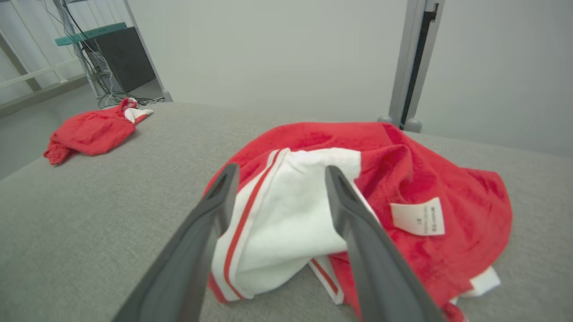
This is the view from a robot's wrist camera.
| viewer distance to the point at 150,124 | 44 centimetres. |
| nearest to cam (the point at 338,216|the point at 122,204) | The point at 338,216. |
| the point at 116,139 depth from viewpoint | 36 centimetres. |
| the point at 324,211 distance to camera | 13 centimetres. |
| proximity winner the point at 118,67 vs the point at 456,40 | The point at 456,40. |
| 3D distance between the point at 118,67 and the point at 324,211 | 213 centimetres. |
